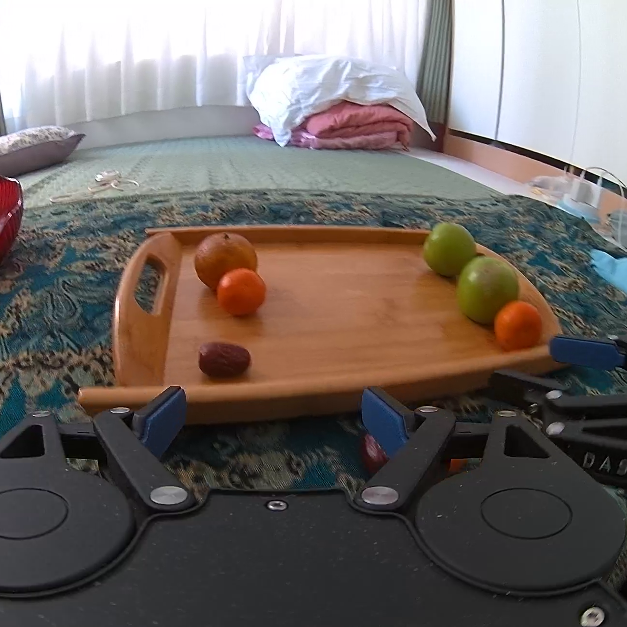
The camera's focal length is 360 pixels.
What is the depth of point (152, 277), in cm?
33.7
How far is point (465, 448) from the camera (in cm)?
8.4
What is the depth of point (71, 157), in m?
1.165
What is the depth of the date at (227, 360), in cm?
21.1
